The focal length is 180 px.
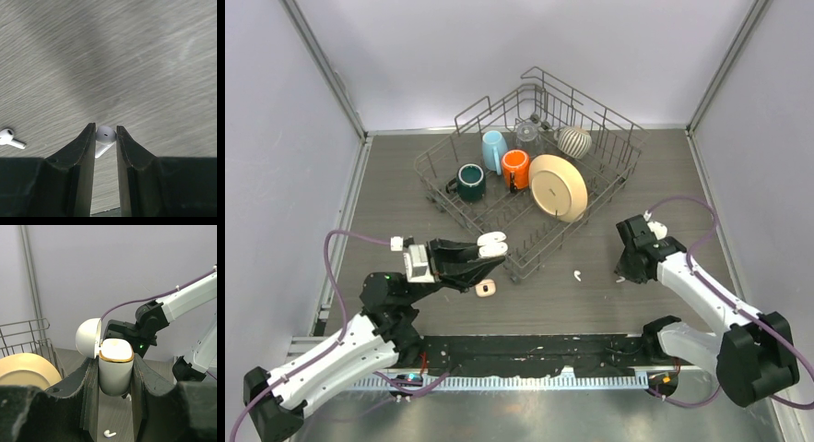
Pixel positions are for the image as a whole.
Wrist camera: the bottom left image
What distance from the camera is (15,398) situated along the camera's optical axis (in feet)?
0.110

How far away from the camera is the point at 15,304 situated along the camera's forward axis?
849mm

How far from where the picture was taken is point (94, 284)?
2.697 ft

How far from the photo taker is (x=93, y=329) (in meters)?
0.110

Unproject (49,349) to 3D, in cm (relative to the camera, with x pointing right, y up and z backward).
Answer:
(-31.4, -8.6, -96.6)

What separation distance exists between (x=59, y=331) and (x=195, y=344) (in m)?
0.706

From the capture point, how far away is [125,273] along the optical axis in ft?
2.486

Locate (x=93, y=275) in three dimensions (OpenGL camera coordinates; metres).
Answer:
(-0.065, 0.260, -0.807)

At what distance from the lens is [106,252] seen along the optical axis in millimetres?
755

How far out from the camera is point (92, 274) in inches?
31.79

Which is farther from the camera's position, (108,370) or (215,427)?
(108,370)

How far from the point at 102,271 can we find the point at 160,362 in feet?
1.580

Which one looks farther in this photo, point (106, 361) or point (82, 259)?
point (82, 259)

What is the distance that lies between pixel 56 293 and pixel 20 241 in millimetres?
278

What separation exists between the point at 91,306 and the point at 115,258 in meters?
0.244

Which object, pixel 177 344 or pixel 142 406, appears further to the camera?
pixel 177 344

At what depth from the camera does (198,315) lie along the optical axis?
71.3 centimetres

